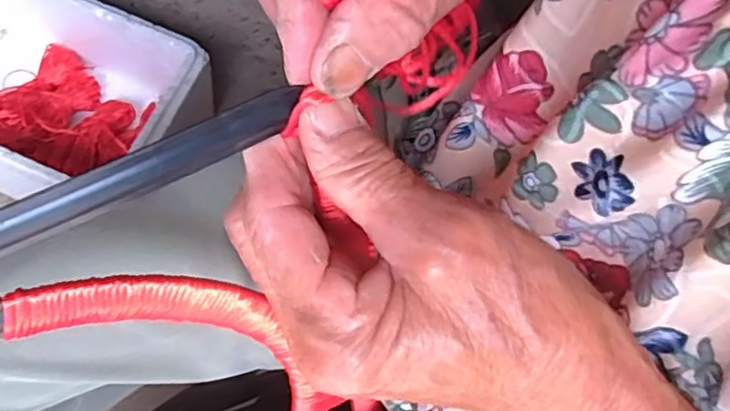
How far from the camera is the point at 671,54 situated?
179 mm

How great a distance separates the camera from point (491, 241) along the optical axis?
0.173 metres

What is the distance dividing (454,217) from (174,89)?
0.560 meters

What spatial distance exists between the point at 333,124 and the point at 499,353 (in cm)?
7.7

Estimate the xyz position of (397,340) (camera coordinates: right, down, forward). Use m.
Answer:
(0.008, 0.035, 0.170)

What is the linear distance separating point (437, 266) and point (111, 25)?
64.8cm

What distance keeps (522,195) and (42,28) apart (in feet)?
2.418

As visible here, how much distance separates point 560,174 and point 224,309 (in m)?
0.127

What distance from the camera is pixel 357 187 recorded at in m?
0.183

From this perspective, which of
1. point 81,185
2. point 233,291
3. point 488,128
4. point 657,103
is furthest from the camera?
point 488,128

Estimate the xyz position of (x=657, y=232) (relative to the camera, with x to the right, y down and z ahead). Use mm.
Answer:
(88, 8, 214)

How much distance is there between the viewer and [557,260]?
0.180 meters

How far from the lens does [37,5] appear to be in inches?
28.46

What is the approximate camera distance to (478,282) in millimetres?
170

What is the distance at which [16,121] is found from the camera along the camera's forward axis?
697 mm

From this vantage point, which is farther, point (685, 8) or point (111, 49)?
point (111, 49)

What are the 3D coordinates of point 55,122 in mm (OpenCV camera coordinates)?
(-371, -100, 720)

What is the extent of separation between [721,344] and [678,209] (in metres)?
0.040

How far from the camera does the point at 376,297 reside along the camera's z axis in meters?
0.174

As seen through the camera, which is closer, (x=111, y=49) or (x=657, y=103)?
(x=657, y=103)

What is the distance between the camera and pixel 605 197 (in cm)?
21.1

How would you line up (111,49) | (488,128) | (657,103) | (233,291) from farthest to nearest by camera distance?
1. (111,49)
2. (488,128)
3. (233,291)
4. (657,103)

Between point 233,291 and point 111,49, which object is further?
point 111,49
